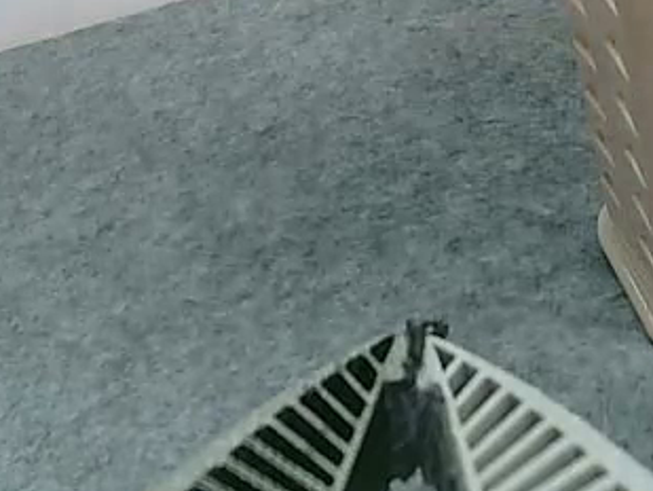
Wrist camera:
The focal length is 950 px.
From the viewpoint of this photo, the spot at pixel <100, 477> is 11.3 inches away.
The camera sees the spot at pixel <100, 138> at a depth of 16.3 inches.
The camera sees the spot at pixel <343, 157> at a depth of 13.9 inches.
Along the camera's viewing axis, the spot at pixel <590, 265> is 11.0 inches out.
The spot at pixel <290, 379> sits 11.3 inches from the camera.
